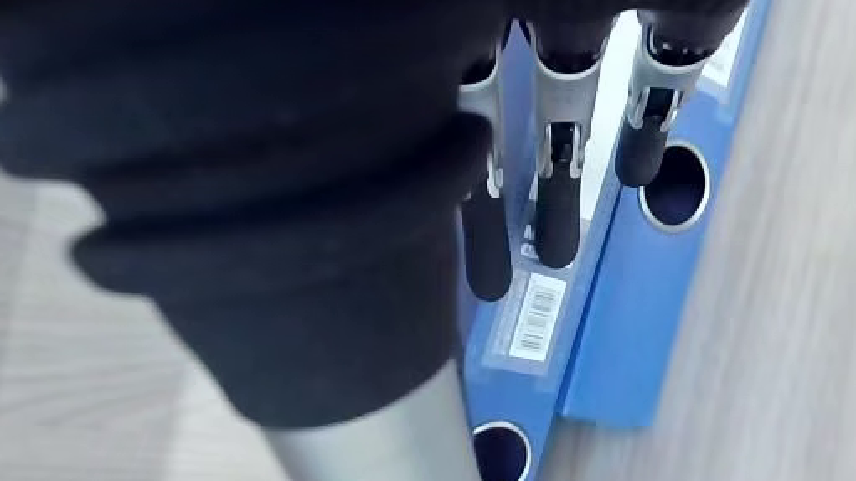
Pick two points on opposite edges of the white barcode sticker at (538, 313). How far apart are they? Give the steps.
Real size ~ 2.8 cm
Edge pixels: (525, 359), (549, 277)
Size in the image = sqrt((549 - 525)**2 + (359 - 277)**2) = 85 px
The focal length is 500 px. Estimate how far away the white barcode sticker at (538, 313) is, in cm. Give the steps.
Depth = focal length * real size / size in the image = 500 * 2.8 / 85 = 16.5 cm
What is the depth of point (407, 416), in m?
0.06
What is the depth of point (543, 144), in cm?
13.4
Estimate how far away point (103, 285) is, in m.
0.05
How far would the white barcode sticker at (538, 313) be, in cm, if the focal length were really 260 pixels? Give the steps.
Depth = focal length * real size / size in the image = 260 * 2.8 / 85 = 8.6 cm
